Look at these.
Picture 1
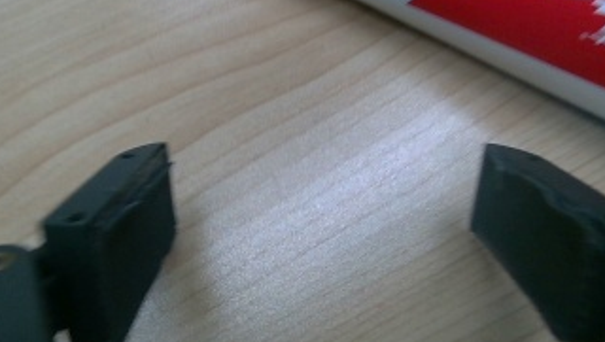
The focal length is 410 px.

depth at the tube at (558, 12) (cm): 10.4
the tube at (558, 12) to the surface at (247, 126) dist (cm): 8.7
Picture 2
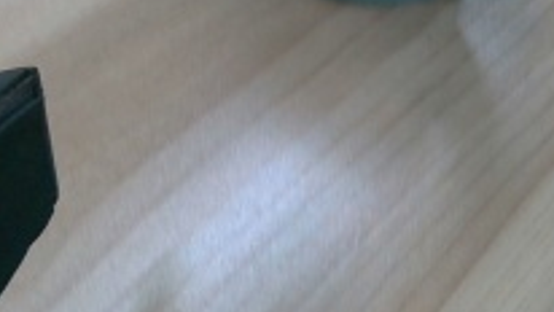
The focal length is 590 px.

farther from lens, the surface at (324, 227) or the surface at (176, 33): surface at (176, 33)
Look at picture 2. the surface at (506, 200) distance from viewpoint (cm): 14.8
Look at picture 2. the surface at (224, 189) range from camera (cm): 15.0
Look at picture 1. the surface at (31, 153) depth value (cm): 11.8
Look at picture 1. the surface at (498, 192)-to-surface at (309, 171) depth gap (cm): 2.9
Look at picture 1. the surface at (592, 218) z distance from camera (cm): 6.6
